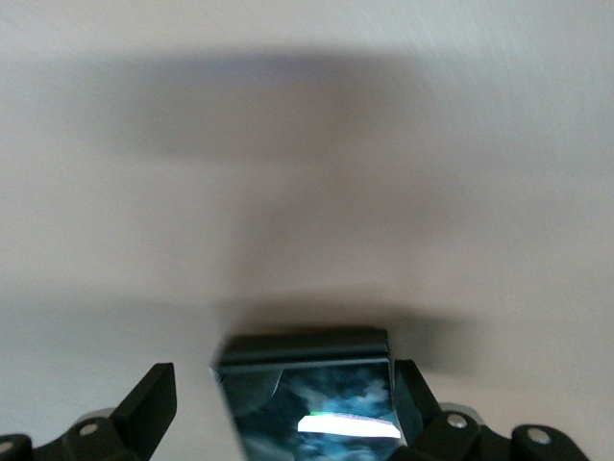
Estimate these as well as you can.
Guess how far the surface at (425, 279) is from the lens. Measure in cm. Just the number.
15.0

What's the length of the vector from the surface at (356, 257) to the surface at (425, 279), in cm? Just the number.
2.9

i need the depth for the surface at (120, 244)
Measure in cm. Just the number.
15.7

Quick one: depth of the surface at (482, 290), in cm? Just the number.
14.9

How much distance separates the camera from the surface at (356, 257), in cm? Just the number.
14.9

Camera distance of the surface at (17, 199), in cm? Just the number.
15.4

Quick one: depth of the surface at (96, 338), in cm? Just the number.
17.7

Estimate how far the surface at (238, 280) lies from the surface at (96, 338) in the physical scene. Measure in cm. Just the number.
8.1

